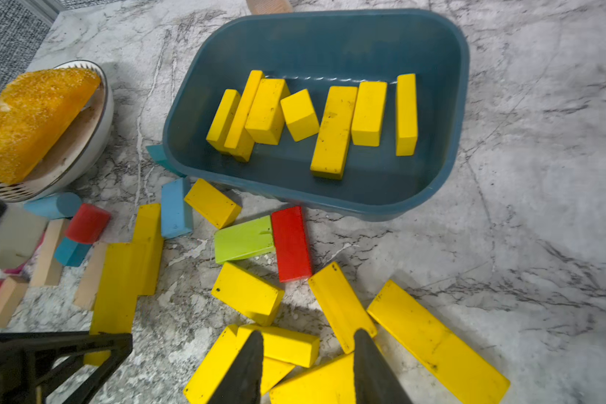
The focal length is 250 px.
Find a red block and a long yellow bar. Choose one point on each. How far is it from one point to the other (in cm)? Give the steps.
Red block: at (291, 243), depth ≈ 22.1 cm
Long yellow bar: at (462, 370), depth ≈ 16.6 cm
Difference across the image ≈ 13.9 cm
Depth difference = 22.1 - 16.6 = 5.5 cm
Distance = sqrt(difference across the image^2 + depth difference^2) = sqrt(13.9^2 + 5.5^2) = 14.9 cm
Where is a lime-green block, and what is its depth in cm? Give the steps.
Location: (245, 241)
Opposite edges: (239, 224), (247, 257)
Span in the image = sqrt((247 - 239)^2 + (257 - 224)^2) = 34 px
Real span ≈ 3.2 cm
Depth = focal length * real span / span in the image = 250 * 3.2 / 34 = 23.5 cm
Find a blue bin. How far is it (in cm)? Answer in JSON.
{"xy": [335, 48], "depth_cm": 24.2}
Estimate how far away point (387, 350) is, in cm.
19.2
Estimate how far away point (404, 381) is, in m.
0.185
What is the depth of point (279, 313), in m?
0.220
